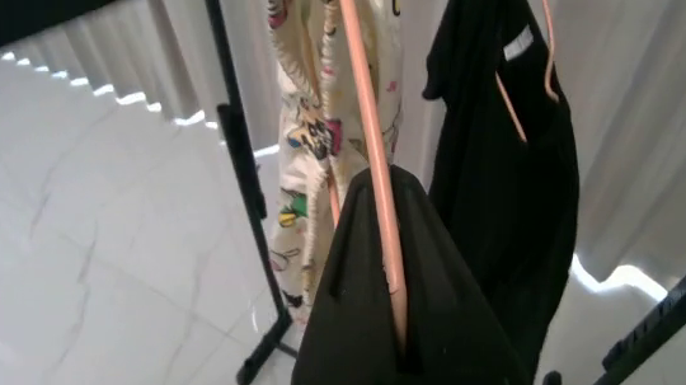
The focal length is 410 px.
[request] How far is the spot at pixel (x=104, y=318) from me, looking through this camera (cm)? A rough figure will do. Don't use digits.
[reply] one hundred twenty-six centimetres
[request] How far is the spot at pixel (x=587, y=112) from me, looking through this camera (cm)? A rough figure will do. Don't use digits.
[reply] one hundred one centimetres
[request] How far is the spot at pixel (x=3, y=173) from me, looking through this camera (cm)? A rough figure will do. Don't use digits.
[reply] one hundred seventy-four centimetres
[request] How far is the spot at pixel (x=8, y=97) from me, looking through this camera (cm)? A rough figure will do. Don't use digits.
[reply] two hundred fourteen centimetres
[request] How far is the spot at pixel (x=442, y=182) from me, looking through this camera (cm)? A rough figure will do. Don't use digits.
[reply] fifty-eight centimetres
